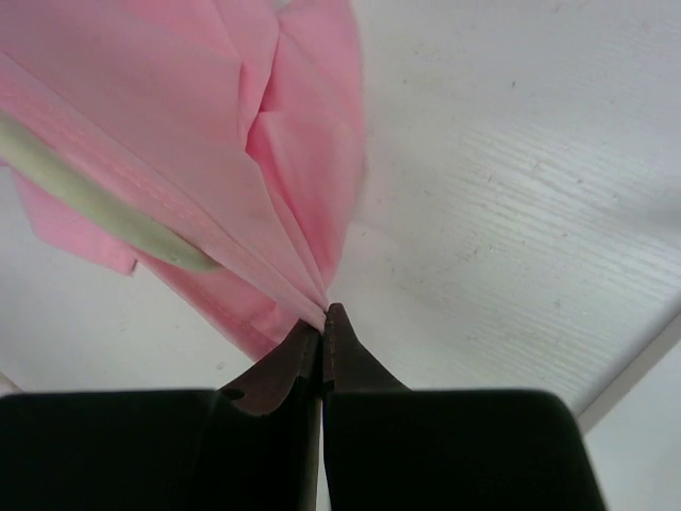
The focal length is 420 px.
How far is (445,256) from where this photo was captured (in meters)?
0.23

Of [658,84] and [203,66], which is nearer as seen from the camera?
[658,84]

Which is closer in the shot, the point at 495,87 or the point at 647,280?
the point at 647,280

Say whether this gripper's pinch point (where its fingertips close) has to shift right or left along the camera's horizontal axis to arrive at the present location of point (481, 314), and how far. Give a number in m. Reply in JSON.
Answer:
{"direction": "right", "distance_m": 0.081}

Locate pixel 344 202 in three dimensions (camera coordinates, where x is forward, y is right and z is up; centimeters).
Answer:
(24.2, 0.1, 3.2)

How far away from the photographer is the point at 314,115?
236mm

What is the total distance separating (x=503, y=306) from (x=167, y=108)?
0.21 m

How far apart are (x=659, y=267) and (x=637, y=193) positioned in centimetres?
3.8

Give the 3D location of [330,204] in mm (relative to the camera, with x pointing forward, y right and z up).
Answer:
(239, -7, 30)

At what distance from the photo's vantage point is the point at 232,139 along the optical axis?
0.23m

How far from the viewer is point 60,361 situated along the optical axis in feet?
1.04

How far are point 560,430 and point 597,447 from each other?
21.0cm

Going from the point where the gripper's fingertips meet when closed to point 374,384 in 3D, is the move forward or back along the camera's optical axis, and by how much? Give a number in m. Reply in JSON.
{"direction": "back", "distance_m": 0.071}

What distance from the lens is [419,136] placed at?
23.8cm

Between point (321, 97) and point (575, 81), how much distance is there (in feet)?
0.44

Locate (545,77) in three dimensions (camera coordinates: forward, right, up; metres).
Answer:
(0.218, 0.106, 0.095)

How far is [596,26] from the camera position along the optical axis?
21.1 centimetres

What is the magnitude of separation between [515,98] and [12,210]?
374 mm

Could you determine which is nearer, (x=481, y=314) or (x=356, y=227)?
(x=481, y=314)

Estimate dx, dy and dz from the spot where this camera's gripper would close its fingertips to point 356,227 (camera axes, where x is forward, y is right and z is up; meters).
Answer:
(0.100, 0.014, 0.038)

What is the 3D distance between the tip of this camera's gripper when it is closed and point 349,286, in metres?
0.10

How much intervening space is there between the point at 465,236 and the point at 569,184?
5.8cm

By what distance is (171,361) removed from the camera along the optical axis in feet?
0.94

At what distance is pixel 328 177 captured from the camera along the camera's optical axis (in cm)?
23.7

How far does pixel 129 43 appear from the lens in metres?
0.23
